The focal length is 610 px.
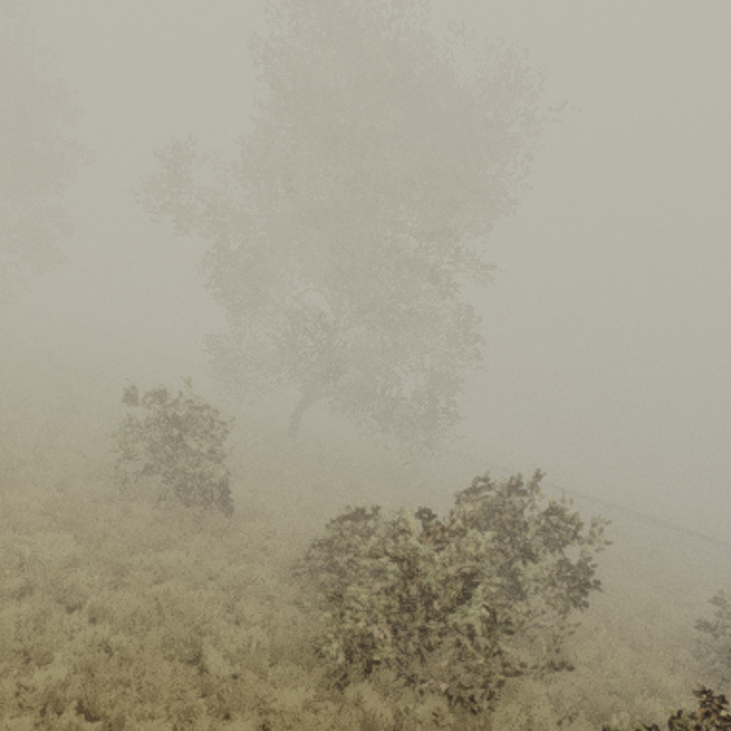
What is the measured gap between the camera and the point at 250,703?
742 cm

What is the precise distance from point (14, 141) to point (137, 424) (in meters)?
22.7

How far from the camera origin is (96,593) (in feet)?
31.5

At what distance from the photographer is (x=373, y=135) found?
24950 mm

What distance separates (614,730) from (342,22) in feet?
72.4

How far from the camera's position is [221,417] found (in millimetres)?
14715

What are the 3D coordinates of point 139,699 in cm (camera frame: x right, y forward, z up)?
(-264, 720, -397)

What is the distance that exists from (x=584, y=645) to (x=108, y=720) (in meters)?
9.31

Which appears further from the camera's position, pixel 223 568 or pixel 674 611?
pixel 674 611

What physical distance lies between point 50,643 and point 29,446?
32.7ft

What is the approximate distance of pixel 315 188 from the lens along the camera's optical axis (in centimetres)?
2596

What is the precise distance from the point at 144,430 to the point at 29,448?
443cm

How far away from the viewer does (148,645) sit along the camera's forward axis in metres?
8.13

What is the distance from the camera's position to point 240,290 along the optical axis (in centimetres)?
2526

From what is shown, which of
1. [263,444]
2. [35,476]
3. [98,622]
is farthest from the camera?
[263,444]

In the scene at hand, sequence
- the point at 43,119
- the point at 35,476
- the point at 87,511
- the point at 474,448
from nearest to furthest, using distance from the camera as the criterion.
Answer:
the point at 87,511, the point at 35,476, the point at 43,119, the point at 474,448

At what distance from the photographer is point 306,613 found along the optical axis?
36.6 ft

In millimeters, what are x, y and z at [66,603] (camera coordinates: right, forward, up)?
(-4442, 9435, -3626)

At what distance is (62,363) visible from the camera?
3160cm

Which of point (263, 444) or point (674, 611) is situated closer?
point (674, 611)

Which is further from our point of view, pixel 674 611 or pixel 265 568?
pixel 674 611
